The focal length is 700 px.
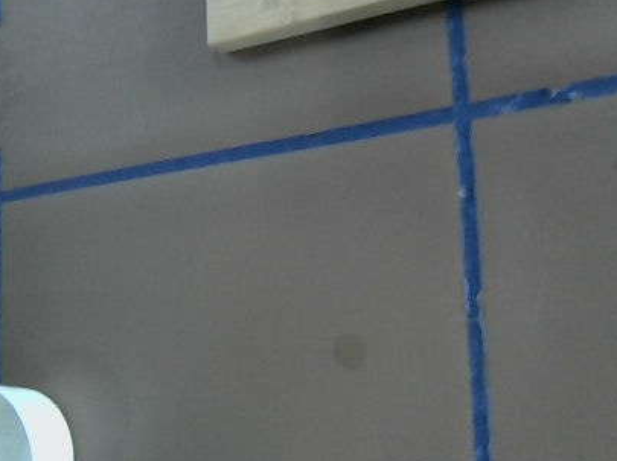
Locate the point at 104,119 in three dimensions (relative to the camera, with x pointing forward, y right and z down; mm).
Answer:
(545, -156, -85)

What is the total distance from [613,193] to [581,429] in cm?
12.3

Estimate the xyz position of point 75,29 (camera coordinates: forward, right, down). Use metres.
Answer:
(0.567, -0.185, -0.160)

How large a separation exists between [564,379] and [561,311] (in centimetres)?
3.6

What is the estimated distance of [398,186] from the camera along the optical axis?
0.42 meters

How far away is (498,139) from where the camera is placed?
0.39 metres

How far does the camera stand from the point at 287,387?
0.45m

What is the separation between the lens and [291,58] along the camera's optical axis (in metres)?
0.46

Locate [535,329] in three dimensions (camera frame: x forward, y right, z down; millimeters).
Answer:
(373, 122, 53)

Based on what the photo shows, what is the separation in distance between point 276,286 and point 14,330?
25.6cm

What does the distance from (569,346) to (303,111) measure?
0.21 meters

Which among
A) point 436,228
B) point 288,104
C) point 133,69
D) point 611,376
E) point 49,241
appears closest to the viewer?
point 611,376

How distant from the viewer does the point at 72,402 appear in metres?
0.55

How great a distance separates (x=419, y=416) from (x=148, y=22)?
1.124 ft

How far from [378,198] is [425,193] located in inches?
1.19

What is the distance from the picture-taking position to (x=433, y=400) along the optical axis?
0.40 meters

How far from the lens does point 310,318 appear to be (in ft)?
1.46

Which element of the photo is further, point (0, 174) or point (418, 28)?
point (0, 174)

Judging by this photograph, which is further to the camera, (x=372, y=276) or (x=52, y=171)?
(x=52, y=171)

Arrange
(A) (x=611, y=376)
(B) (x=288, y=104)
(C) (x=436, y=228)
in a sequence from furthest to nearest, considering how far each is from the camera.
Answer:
(B) (x=288, y=104)
(C) (x=436, y=228)
(A) (x=611, y=376)

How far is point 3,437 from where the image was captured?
0.57 meters

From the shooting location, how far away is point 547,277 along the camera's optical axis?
372 millimetres

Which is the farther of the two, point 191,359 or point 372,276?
point 191,359
